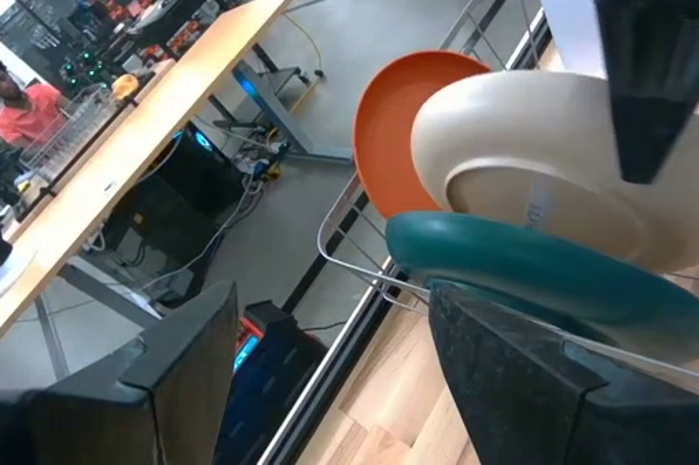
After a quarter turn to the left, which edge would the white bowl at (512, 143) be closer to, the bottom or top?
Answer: Top.
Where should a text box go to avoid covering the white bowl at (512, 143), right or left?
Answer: Left.
